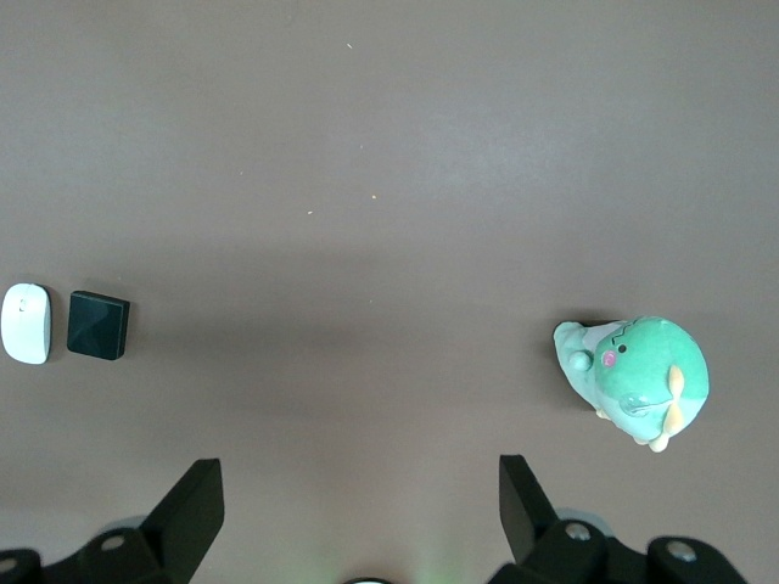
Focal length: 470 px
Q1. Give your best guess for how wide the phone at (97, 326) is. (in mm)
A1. 77 mm.

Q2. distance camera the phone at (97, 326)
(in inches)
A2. 24.5 in.

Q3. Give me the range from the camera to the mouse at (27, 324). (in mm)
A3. 622 mm.

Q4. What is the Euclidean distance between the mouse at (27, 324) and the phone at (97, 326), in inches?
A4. 3.7 in.

